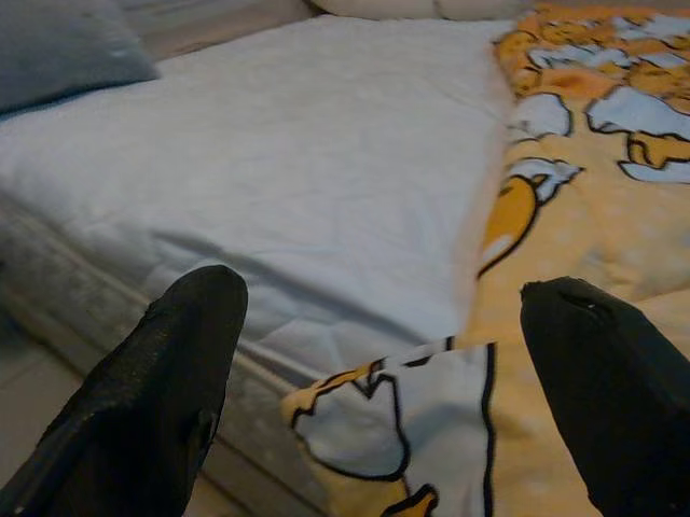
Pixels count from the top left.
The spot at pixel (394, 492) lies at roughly 12.0 in from the camera.
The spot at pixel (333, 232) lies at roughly 17.5 in from the camera.
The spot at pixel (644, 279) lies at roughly 11.3 in from the camera.
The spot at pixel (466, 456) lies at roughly 10.2 in from the camera.
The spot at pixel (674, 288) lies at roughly 11.3 in from the camera.
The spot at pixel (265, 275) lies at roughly 16.2 in from the camera.
